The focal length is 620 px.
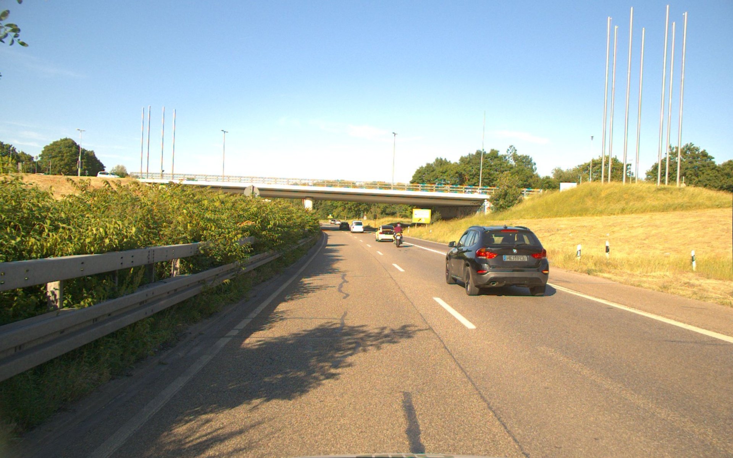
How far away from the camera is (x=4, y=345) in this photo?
4050mm

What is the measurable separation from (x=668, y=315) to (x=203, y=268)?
818 centimetres

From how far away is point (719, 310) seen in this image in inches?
464

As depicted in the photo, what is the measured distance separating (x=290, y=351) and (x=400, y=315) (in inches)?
134

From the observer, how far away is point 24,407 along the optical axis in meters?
4.29

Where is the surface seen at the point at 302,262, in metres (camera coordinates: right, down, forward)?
(-2.90, 1.46, 25.32)

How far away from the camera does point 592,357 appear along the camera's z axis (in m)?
7.41

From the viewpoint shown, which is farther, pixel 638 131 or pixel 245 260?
pixel 638 131

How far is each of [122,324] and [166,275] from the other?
3.29 meters

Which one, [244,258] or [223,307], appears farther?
[244,258]

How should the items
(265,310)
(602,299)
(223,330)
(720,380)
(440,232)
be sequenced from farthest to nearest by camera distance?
(440,232) → (602,299) → (265,310) → (223,330) → (720,380)

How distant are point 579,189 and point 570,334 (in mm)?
63756

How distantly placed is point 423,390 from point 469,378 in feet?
2.30

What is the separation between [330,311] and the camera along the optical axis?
11.1 metres

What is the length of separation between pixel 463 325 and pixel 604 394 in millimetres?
4075

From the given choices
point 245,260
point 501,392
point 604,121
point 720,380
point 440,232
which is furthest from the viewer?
point 604,121

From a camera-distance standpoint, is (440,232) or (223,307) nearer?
(223,307)

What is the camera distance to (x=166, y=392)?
5.62 metres

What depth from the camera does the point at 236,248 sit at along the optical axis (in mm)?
11720

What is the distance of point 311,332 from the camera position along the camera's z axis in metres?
8.95

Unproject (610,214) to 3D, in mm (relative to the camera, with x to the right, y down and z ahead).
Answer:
(23715, -1063, 61519)

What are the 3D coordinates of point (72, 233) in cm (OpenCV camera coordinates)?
(-318, 8, 652)

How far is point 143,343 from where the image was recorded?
21.2ft
